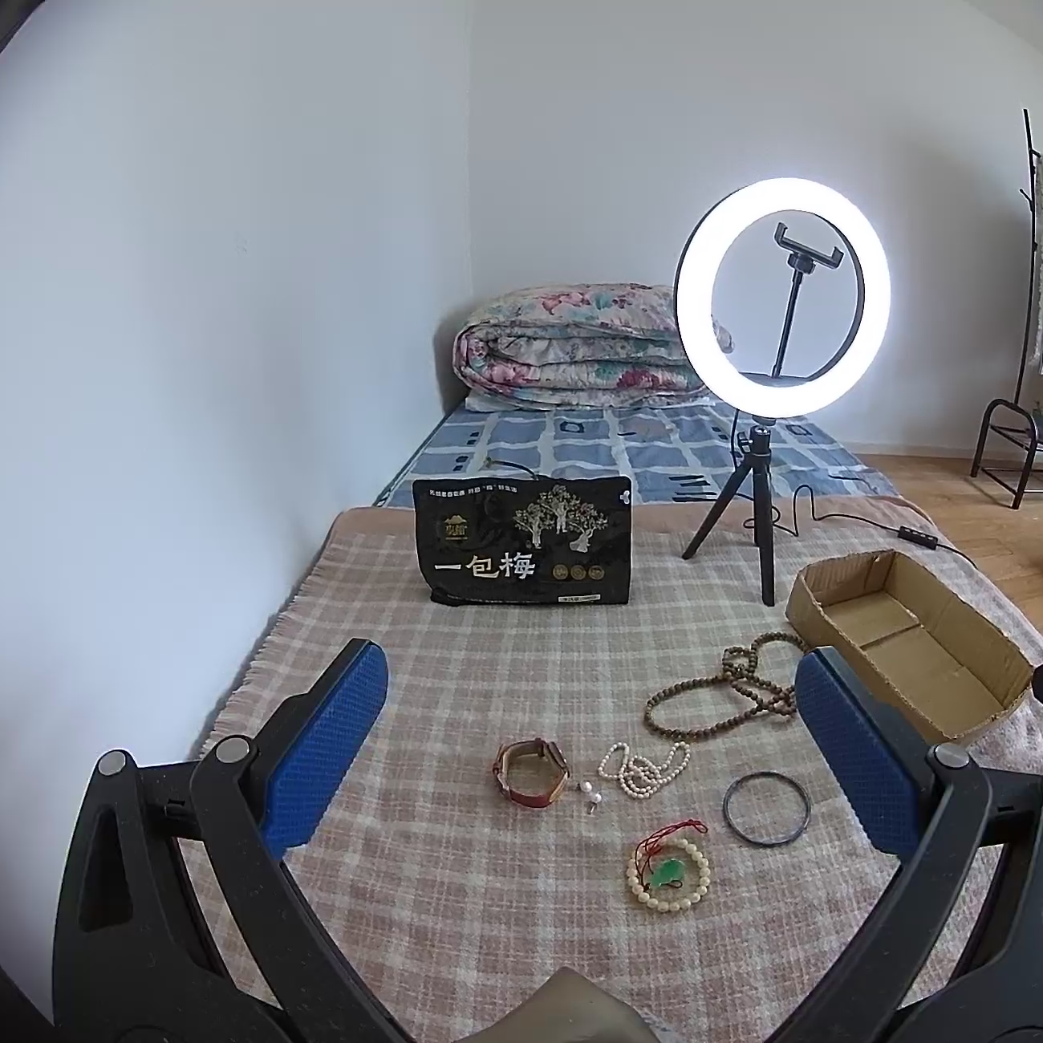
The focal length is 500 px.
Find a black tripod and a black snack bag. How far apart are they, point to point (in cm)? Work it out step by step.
Black tripod: pixel (755, 447), depth ~ 53.9 cm
Black snack bag: pixel (493, 541), depth ~ 53.4 cm
Gap in the image plane ~ 31.3 cm
Depth gap = 53.9 - 53.4 = 0.5 cm
Total distance = sqrt(gap in the image plane**2 + depth gap**2) = sqrt(31.3**2 + 0.5**2) = 31.3 cm
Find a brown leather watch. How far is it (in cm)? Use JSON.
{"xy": [533, 748], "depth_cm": 36.8}
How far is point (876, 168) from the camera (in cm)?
136.9
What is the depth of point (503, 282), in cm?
161.7
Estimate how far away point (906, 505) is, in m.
0.77
